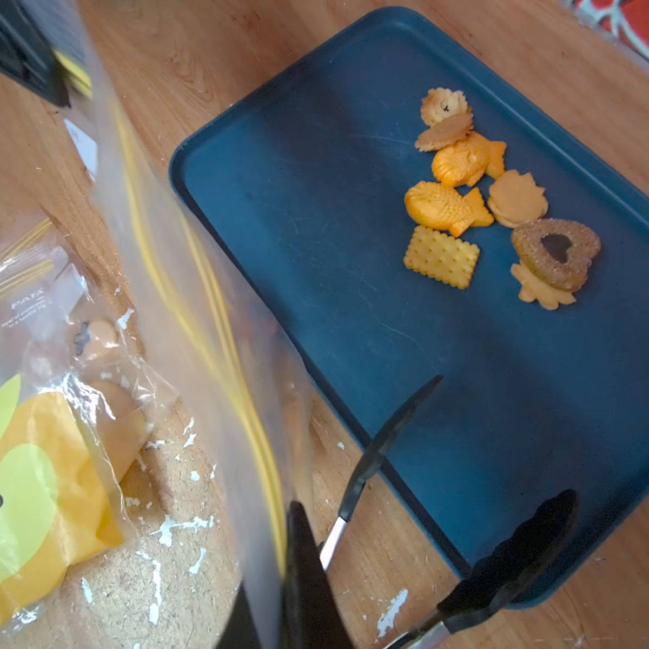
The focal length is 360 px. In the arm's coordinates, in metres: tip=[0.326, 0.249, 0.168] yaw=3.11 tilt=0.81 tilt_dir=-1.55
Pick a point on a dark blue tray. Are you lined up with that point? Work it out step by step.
Dark blue tray: pixel (578, 397)
Going straight down, the gripper lands at: (296, 482)
Offset right in the picture: about 0.186 m
Offset up in the picture: about 0.052 m
Picture right, in the arm's axes = (cos(yaw), sin(yaw)) = (cos(3.11), sin(3.11)) = (-1.000, 0.032)
Picture up, in the arm's axes = (-sin(yaw), cos(yaw)) = (-0.032, -1.000)
Move = offset right * picture right + offset up * picture up = 0.186 * (-1.000, 0.032) + 0.052 * (-0.032, -1.000) = (-0.188, -0.046) m
Target = tip + move = (0.326, 0.249) + (-0.188, -0.046) = (0.138, 0.203) m
Distance to move = sqrt((-0.188)^2 + (-0.046)^2) = 0.194 m
Lined up (within 0.02 m)? 0.194 >= 0.02, so no
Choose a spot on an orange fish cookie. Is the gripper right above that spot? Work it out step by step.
Orange fish cookie: pixel (444, 210)
Going straight down, the gripper lands at: (296, 482)
Offset right in the picture: about 0.108 m
Offset up in the picture: about 0.172 m
Picture right, in the arm's axes = (cos(yaw), sin(yaw)) = (cos(3.11), sin(3.11)) = (-1.000, 0.032)
Picture up, in the arm's axes = (-sin(yaw), cos(yaw)) = (-0.032, -1.000)
Move = offset right * picture right + offset up * picture up = 0.108 * (-1.000, 0.032) + 0.172 * (-0.032, -1.000) = (-0.114, -0.169) m
Target = tip + move = (0.326, 0.249) + (-0.114, -0.169) = (0.212, 0.080) m
Distance to move = sqrt((-0.114)^2 + (-0.169)^2) = 0.204 m
Lined up (within 0.02 m)? 0.204 >= 0.02, so no
